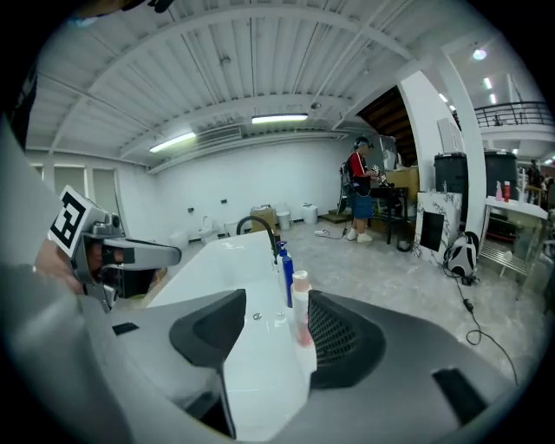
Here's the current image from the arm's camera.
### Ranking pixel [299, 219] and the person @ [360, 186] by distance from the camera, which comes out farther? Reply in plain English.
Of pixel [299, 219] and the person @ [360, 186], the more remote from the camera is pixel [299, 219].

### distance camera pixel [238, 279]
Reply in plain English.
From the look of it, pixel [238, 279] is 1.28 m from the camera.

### Depth to pixel [173, 201], please. Reply in plain English.
Relative to the camera, pixel [173, 201] sits at a depth of 3.38 m.

